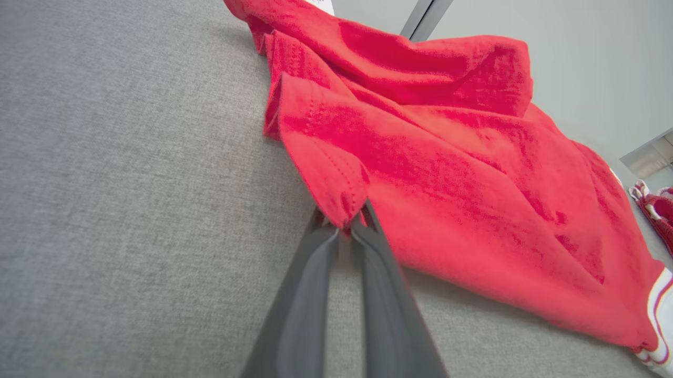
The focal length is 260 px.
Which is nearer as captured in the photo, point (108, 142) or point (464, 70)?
point (108, 142)

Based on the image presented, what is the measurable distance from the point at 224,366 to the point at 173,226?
6.0 cm

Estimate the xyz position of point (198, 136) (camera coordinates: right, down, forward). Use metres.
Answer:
(-0.073, -0.023, 0.136)

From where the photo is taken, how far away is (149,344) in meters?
0.088

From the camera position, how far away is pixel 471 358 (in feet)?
0.422

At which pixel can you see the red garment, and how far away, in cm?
(447, 158), 15.7 cm

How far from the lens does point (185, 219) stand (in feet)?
0.368

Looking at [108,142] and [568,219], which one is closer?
[108,142]

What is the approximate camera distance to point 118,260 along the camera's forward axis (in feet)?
0.315

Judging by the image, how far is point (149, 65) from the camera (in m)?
0.150

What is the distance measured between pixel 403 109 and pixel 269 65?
102 mm

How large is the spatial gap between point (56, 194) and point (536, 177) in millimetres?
287

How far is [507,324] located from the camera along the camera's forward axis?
14.6 centimetres

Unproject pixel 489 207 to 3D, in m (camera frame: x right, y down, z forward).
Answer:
(0.096, 0.017, 0.158)

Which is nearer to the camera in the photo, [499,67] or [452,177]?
[452,177]

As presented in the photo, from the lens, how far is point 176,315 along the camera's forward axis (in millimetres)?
95

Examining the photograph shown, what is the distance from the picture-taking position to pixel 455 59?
192mm

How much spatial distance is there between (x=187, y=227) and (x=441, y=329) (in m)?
0.134
